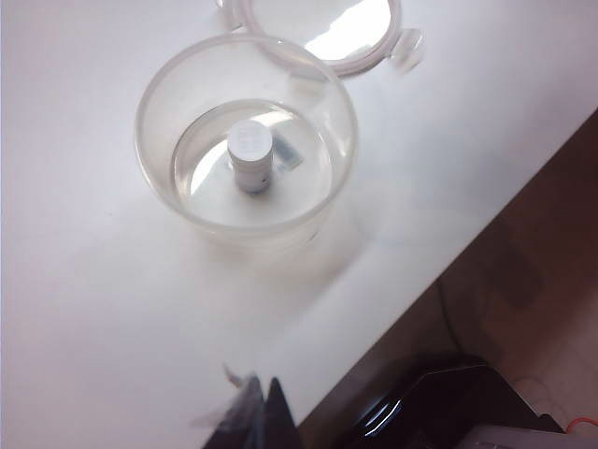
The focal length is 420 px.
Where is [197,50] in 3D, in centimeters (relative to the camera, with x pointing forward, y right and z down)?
(30.7, -7.9, -12.6)

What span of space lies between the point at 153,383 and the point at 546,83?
17.25 inches

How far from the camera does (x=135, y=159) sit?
35.9cm

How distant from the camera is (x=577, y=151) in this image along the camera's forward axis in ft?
4.192

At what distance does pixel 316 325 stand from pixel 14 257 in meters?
0.239

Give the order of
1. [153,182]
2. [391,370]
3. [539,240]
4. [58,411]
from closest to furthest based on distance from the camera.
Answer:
[153,182]
[58,411]
[391,370]
[539,240]

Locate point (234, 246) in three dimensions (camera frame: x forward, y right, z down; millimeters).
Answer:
(344, -59, 17)

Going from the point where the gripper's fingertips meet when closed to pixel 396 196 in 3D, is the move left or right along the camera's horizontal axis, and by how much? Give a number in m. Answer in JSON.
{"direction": "right", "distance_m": 0.087}

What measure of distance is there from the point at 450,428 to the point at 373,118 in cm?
83.0

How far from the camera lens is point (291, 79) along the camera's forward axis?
15.32 inches

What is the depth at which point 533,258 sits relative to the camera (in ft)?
3.851

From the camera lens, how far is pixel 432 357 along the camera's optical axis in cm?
108.1

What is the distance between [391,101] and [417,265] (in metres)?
0.154

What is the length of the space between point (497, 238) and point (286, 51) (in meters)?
1.029

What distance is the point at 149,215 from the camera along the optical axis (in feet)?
1.137

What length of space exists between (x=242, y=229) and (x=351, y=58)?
21.5 cm

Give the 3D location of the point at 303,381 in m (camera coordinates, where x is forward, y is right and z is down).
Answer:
(0.320, -0.003, 0.117)

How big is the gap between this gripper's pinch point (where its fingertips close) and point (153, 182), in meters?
0.217

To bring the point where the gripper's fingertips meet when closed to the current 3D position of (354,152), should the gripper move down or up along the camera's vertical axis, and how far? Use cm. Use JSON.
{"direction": "up", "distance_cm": 8.9}

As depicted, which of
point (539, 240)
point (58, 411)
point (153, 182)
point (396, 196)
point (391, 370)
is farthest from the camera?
point (539, 240)

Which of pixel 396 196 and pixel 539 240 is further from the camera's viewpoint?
pixel 539 240

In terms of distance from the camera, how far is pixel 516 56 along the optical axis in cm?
41.9

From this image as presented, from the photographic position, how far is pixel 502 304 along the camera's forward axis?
3.717 ft

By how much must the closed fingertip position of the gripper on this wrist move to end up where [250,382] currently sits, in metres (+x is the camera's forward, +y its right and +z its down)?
(0.222, -0.033, 0.079)

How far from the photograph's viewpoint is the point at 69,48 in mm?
382

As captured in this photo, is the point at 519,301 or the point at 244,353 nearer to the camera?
the point at 244,353

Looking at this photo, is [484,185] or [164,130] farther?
[484,185]
